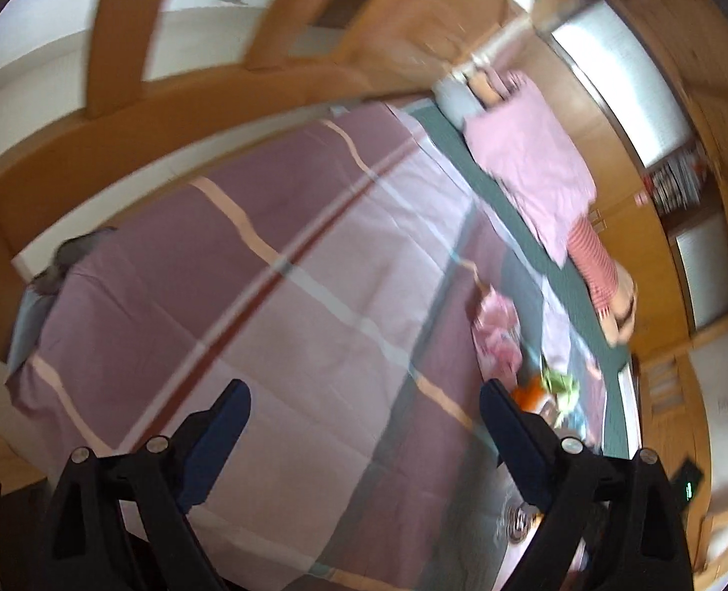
Prompt: Which is the more distant of the surface at (366, 320) and the pink crumpled wrapper at (499, 328)?
Response: pink crumpled wrapper at (499, 328)

Prompt: Which of the surface at (399, 369) or the surface at (133, 281) is the shorter distance from the camera?
Response: surface at (133, 281)

Prompt: From the camera, how far is the surface at (241, 194) (centimeters)? Digits only.
Response: 24.2

Prompt: If I'm looking through this camera, how far away is the surface at (430, 532) (centimeters)? Digits only.
Response: 22.5

Prompt: Checking: how far is the pink crumpled wrapper at (499, 328) from the surface at (399, 369) (centimeters)? Digits only.
Response: 14.6

Prompt: Tell me the distance from the viewpoint to the surface at (536, 342). Use centimeters. Digits only.
Response: 48.7

